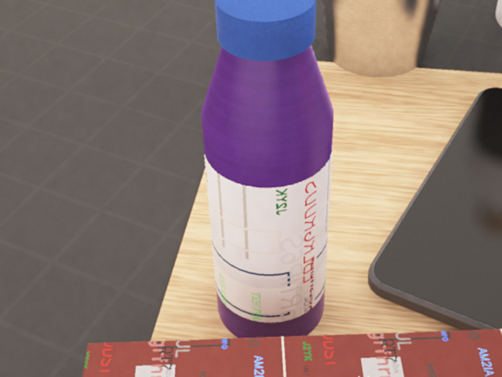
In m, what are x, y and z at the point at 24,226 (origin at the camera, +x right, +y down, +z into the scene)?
(-0.104, 0.018, 0.370)

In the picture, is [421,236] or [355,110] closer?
[421,236]

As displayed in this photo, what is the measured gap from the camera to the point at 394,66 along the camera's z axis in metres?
0.44

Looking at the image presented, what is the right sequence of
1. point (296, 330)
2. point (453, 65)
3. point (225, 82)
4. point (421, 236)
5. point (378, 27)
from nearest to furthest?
point (225, 82) → point (296, 330) → point (421, 236) → point (378, 27) → point (453, 65)

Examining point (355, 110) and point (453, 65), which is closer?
point (355, 110)

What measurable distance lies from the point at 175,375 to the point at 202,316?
0.07 m

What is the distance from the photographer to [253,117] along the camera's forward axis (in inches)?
9.64

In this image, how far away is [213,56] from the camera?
472 mm

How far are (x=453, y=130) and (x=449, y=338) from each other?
0.575 ft

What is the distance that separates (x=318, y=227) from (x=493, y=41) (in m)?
0.25

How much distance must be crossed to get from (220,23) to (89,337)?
5.88 inches

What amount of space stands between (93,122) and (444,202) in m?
0.19

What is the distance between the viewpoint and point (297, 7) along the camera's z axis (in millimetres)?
231

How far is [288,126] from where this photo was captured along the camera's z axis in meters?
0.25

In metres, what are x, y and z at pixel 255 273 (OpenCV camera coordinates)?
(0.002, 0.030, 0.287)

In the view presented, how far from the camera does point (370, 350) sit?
25.7 centimetres

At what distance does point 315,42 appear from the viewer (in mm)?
480

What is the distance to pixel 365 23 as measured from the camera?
16.63 inches

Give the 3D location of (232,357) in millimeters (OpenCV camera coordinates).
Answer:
(-6, 54, 257)

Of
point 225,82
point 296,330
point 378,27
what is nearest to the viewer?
point 225,82

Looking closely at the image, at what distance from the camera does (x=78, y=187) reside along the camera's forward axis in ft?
1.28

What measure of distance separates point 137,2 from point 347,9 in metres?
0.16

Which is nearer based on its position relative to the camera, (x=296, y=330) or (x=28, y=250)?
(x=296, y=330)
